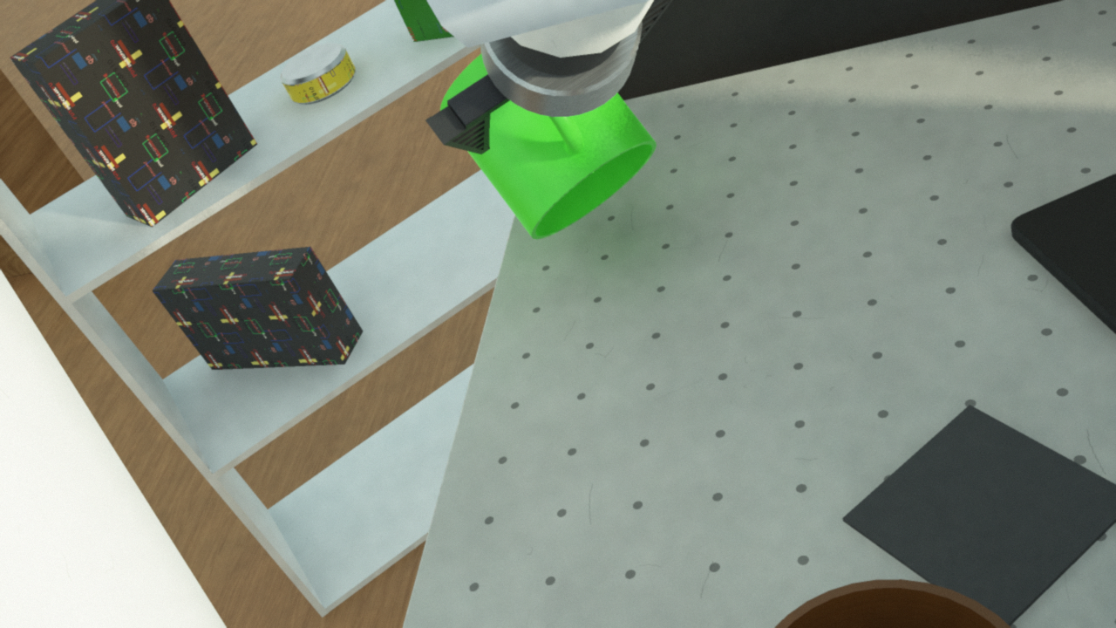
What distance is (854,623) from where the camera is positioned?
1.115ft

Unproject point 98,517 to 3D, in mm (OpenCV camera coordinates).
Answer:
(-77, 34, 186)

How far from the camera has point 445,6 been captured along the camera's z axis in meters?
0.388

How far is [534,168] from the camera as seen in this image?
60.2 cm

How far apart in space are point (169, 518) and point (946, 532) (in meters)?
1.572

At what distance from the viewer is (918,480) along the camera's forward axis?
47.2 centimetres

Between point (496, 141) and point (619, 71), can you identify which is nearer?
point (619, 71)

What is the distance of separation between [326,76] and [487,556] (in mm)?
885

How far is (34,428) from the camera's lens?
176 mm

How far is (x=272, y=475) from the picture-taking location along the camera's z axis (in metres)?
1.781

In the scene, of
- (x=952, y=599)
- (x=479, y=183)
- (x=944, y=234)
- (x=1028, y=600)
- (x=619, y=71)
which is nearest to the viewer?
(x=952, y=599)

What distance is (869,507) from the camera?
0.471 meters

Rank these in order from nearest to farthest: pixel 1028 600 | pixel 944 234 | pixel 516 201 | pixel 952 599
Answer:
1. pixel 952 599
2. pixel 1028 600
3. pixel 944 234
4. pixel 516 201

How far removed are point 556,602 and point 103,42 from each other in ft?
2.883

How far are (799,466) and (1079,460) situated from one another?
0.115m

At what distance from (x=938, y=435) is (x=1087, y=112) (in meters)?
0.244

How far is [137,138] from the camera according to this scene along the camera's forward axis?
3.848 feet

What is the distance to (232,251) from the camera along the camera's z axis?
7.774ft

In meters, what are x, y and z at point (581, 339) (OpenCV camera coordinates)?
(0.013, 0.014, 0.618)

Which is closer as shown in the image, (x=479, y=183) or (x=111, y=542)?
(x=111, y=542)

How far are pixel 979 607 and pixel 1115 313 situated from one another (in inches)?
9.28

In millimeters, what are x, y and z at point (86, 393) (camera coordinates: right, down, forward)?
(-914, 155, 2150)
